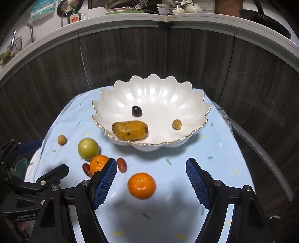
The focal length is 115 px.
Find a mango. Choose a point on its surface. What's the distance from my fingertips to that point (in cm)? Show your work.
Where the fingertips would meet: pixel (152, 160), depth ≈ 12.9 cm
Mango: pixel (129, 130), depth ≈ 21.8 cm
Forward = object depth - fingertip depth = 21.8 - 12.9 = 8.9 cm
Right of the fingertips ≈ -4.1 cm
Down from the fingertips ≈ -3.3 cm
Total distance = √(forward² + right² + down²) = √(8.9² + (-4.1)² + (-3.3)²) = 10.3 cm
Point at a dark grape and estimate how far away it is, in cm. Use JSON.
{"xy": [137, 111], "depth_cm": 29.0}
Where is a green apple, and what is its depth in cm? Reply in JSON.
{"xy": [88, 148], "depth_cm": 19.8}
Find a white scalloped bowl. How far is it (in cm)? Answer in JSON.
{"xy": [196, 104], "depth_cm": 28.3}
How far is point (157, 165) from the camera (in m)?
0.213
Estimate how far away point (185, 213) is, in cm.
14.3
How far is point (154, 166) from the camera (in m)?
0.212
